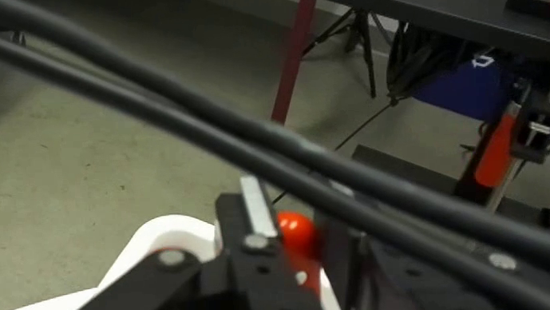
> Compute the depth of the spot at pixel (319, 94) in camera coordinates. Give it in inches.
81.2 in.
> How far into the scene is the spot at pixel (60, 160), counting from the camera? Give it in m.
1.550 m.
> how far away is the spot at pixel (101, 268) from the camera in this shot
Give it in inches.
50.6 in.
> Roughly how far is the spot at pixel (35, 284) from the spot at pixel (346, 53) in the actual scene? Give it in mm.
1516 mm.
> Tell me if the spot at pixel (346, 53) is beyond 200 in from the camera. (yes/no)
No.
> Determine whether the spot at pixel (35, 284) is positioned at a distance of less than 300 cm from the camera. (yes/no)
Yes.
